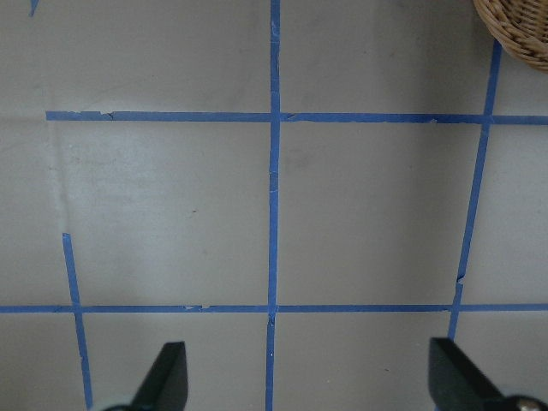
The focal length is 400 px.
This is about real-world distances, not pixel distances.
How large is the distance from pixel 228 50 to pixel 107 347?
1.315 ft

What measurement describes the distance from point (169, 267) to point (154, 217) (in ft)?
0.215

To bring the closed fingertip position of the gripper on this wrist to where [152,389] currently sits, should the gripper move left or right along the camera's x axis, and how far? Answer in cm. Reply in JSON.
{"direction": "left", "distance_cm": 4.7}

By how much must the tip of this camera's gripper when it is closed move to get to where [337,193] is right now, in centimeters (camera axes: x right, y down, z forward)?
(6.1, -7.2, 30.5)

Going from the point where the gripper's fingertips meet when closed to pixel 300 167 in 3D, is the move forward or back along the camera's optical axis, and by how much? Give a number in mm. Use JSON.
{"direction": "forward", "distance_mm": 295}

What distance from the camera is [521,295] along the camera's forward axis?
512 mm

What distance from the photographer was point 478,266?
0.498m

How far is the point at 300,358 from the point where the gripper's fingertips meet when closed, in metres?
0.399

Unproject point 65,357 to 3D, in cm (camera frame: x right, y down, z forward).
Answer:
(-27.7, 20.0, 52.3)

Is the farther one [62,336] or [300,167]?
[62,336]

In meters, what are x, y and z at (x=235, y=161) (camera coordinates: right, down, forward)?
(-0.046, -0.050, 0.452)

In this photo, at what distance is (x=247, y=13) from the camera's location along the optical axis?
407mm

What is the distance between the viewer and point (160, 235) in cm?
47.6

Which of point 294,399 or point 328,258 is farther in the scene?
point 294,399

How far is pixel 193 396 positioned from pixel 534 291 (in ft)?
1.550

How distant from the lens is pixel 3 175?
45.1 cm

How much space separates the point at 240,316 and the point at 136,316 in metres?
0.132

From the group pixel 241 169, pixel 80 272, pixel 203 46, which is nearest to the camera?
pixel 203 46

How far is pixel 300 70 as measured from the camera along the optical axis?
0.425 meters

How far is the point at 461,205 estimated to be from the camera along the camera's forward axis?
47.4 cm

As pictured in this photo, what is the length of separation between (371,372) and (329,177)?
0.915 feet

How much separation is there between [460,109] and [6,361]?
0.649 meters

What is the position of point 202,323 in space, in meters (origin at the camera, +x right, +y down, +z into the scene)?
(-0.094, 0.151, 0.512)

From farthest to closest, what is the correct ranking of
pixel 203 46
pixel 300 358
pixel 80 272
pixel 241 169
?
1. pixel 300 358
2. pixel 80 272
3. pixel 241 169
4. pixel 203 46

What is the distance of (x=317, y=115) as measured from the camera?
0.439m

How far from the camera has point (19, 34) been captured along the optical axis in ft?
1.341
